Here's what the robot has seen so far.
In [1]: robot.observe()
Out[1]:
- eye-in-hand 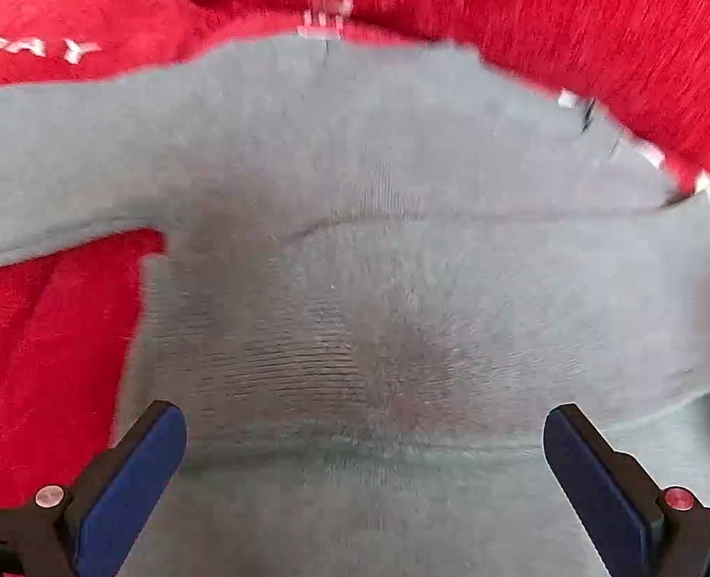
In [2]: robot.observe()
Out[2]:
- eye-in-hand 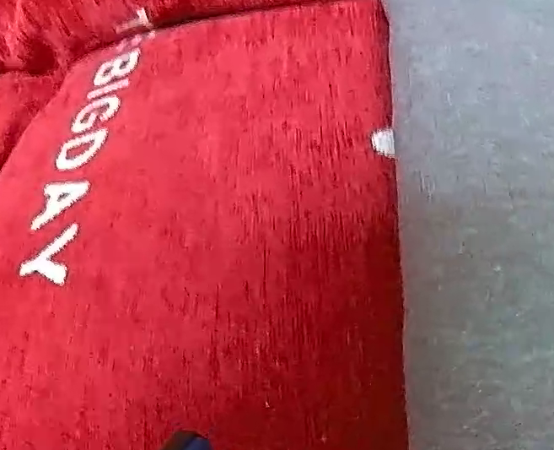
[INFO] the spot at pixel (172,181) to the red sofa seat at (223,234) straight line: 4.9cm
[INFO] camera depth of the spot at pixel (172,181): 24.7cm
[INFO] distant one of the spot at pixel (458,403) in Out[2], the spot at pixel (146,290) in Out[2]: the spot at pixel (146,290) in Out[2]
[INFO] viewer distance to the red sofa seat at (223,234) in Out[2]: 21.7cm
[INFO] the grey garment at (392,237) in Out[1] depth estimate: 19.5cm
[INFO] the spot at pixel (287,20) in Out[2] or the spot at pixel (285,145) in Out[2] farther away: the spot at pixel (287,20) in Out[2]
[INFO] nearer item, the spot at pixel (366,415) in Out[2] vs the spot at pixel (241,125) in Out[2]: the spot at pixel (366,415) in Out[2]
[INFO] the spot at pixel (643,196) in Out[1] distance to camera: 28.7cm
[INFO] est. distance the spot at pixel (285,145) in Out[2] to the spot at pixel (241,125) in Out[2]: 3.2cm
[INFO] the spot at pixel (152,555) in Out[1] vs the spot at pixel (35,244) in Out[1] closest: the spot at pixel (152,555) in Out[1]
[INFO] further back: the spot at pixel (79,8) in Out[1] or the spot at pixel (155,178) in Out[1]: the spot at pixel (79,8) in Out[1]
